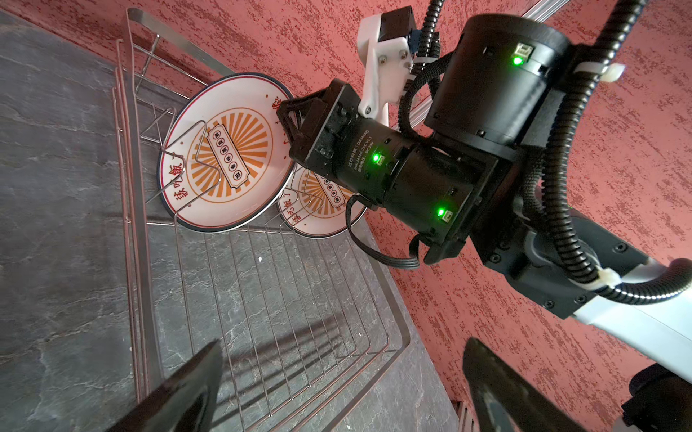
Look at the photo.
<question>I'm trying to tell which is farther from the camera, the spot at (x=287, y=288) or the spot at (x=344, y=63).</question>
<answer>the spot at (x=344, y=63)</answer>
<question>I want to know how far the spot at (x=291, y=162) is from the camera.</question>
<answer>Maybe 247mm.</answer>
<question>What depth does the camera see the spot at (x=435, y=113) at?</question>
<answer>I'd say 147mm.</answer>
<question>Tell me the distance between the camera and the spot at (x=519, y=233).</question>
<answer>142mm from the camera.</answer>
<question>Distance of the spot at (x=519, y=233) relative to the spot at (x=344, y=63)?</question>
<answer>~487mm</answer>
